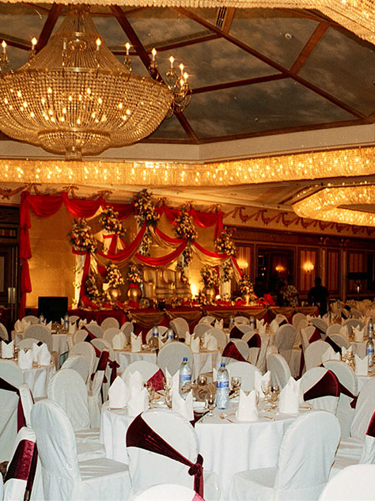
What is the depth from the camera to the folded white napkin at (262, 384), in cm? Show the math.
Edges: (261, 372), (261, 398)
True size across the line of sight ~ 19.3 cm
Size in pixels = 398 - 372 = 26 px
Focal length ~ 670 px
Depth = focal length * true size / size in pixels = 670 * 19.3 / 26 = 497.3 cm
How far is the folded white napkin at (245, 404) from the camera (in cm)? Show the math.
Edges: (252, 390), (251, 422)
True size across the line of sight ~ 20.1 cm
Size in pixels = sqrt((252 - 251)**2 + (422 - 390)**2) = 32 px
Depth = focal length * true size / size in pixels = 670 * 20.1 / 32 = 420.8 cm
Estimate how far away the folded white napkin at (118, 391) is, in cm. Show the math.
Edges: (118, 376), (118, 409)
True size across the line of sight ~ 22.1 cm
Size in pixels = 409 - 376 = 33 px
Depth = focal length * true size / size in pixels = 670 * 22.1 / 33 = 448.7 cm
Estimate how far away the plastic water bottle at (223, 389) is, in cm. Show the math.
Edges: (224, 362), (221, 409)
True size across the line of sight ~ 32.1 cm
Size in pixels = sqrt((224 - 221)**2 + (409 - 362)**2) = 47 px
Depth = focal length * true size / size in pixels = 670 * 32.1 / 47 = 457.6 cm
